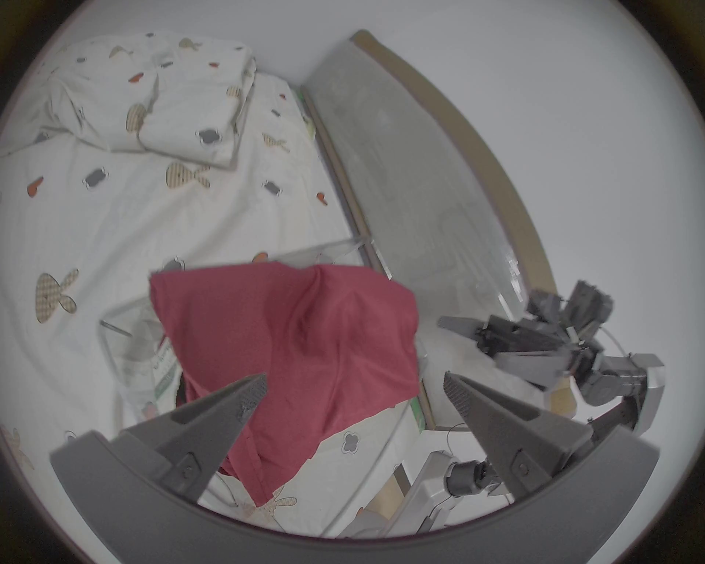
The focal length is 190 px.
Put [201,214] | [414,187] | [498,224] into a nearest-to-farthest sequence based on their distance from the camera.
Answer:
[201,214] < [498,224] < [414,187]

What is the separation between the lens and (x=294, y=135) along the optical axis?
49.0 centimetres

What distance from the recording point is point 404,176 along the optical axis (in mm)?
433

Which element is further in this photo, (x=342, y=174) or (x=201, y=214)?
(x=342, y=174)

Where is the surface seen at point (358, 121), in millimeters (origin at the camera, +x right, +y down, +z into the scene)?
(18, -509, 489)

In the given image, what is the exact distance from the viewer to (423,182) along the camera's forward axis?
40.7 centimetres

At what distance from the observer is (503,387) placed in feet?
1.140

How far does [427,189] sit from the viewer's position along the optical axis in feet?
1.322

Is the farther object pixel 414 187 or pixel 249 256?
pixel 414 187

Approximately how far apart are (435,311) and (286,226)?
1.259 feet

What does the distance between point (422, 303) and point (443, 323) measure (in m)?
0.251

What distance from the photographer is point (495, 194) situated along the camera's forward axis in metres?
0.336

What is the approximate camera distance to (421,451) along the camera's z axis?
0.383 m

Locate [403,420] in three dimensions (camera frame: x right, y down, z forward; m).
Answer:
(0.130, 0.349, 0.412)

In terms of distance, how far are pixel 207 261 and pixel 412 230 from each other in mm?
421

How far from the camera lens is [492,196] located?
1.095 ft

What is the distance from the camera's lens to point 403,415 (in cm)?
41.9

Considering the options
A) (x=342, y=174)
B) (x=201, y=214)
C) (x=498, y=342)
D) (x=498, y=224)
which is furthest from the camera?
(x=342, y=174)

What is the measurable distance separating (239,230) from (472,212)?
0.454 m

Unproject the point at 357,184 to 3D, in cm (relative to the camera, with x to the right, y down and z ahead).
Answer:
(1.6, -29.1, 52.1)

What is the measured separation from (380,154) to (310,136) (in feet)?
0.945

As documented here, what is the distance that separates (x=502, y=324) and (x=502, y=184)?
366 mm

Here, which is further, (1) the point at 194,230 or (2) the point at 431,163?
(2) the point at 431,163
